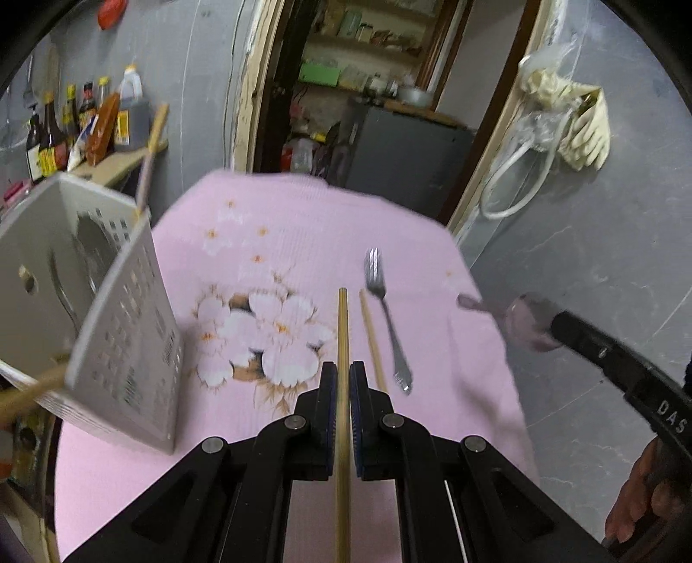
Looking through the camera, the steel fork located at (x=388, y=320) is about 11.3 inches away.
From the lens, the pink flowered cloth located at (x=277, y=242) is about 12.5 inches away.
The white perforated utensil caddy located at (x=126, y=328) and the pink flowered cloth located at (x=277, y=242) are 9.3 inches apart.
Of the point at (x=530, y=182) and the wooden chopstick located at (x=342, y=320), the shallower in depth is the wooden chopstick located at (x=342, y=320).
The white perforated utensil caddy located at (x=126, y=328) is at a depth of 3.8 inches.
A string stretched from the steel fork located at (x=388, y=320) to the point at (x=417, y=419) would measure 4.4 inches.
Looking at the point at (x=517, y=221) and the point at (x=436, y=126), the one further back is the point at (x=436, y=126).
